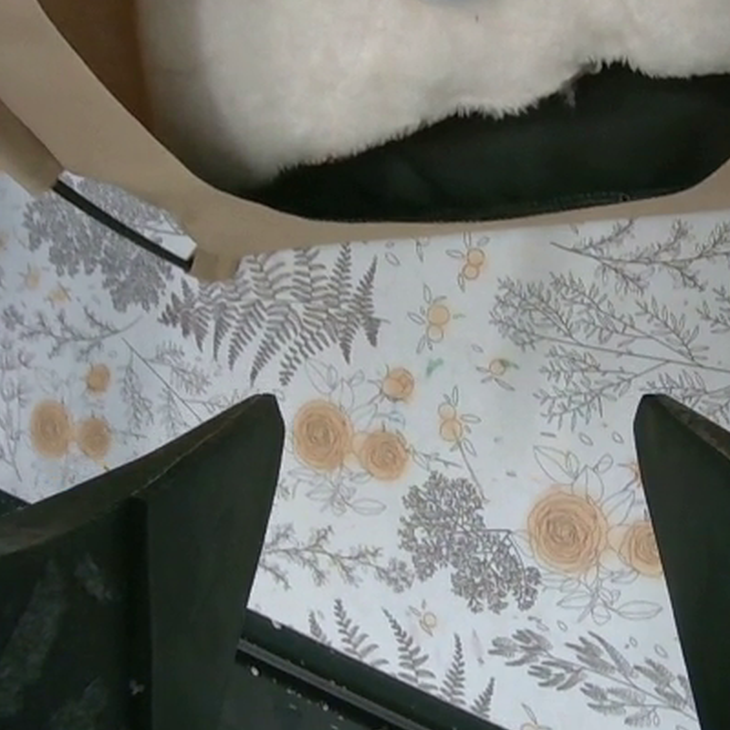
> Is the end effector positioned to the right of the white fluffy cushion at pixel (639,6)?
no
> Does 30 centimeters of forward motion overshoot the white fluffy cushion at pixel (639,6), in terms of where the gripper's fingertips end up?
yes
